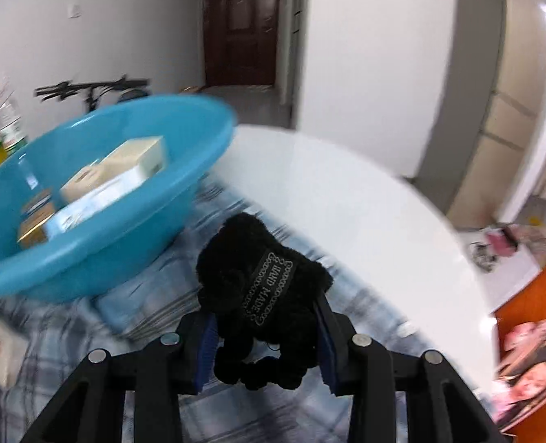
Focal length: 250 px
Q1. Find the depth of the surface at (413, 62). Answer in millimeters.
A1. The camera is 1113 mm from the surface at (413, 62).

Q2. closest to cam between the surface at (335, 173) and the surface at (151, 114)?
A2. The surface at (151, 114) is nearer.

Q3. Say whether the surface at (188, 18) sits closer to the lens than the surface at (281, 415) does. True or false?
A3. False

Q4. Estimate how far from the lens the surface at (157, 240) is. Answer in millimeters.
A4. 176 mm.

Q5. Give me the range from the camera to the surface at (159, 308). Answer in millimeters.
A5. It's 156 mm away.

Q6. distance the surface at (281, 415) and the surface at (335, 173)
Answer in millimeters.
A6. Looks like 310 mm.

